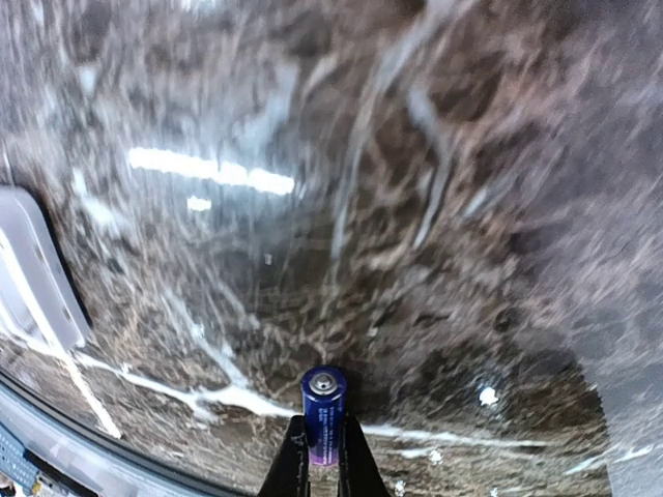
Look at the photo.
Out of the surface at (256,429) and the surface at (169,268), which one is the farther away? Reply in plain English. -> The surface at (256,429), I'd say.
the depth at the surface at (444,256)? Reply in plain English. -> Maybe 2.3in.
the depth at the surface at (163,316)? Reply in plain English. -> I'd say 3.3in.
